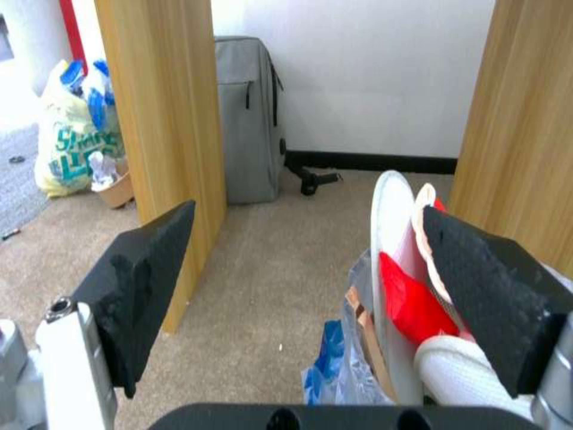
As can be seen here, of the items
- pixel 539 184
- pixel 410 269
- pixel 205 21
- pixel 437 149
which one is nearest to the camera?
pixel 410 269

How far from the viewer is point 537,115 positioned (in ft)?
1.686

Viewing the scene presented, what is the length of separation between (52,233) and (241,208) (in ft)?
1.782

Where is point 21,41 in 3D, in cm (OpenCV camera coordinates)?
(-110.8, -55.3, 120.9)

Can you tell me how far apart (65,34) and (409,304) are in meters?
1.521

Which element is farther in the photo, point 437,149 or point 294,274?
point 437,149

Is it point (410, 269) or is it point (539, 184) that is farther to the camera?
point (539, 184)

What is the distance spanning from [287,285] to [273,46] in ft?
2.048

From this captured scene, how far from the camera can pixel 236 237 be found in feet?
2.671

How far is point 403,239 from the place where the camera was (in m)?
0.290

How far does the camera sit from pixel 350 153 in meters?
1.079

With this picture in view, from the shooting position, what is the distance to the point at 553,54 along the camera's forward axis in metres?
0.486

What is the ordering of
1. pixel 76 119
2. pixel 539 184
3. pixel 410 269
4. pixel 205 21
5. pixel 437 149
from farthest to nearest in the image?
pixel 437 149
pixel 76 119
pixel 205 21
pixel 539 184
pixel 410 269

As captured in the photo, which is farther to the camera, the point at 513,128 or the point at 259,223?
the point at 259,223

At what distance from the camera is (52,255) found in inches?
29.97

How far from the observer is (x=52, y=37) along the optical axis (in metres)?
1.197

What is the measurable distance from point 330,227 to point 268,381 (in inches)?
16.57

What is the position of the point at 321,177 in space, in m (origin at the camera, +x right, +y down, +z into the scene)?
(0.126, -0.105, 1.016)

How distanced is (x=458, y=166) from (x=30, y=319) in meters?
1.062

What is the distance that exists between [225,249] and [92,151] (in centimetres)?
54.2

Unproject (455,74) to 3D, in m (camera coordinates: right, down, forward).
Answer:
(0.562, -0.354, 0.949)

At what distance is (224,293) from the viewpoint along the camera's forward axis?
0.660 m

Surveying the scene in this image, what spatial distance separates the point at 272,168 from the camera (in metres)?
0.912
